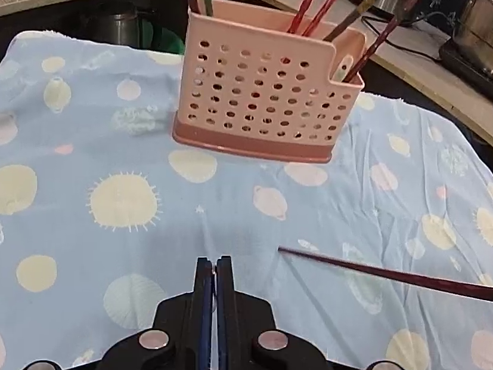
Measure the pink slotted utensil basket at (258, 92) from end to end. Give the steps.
True span: about 15.9 cm
Edges: (257, 157), (283, 11)
Span in the image = sqrt((283 - 257)^2 + (157 - 11)^2) = 148 px
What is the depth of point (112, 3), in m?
0.803
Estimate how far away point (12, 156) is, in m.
0.325
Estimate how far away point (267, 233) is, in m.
0.327
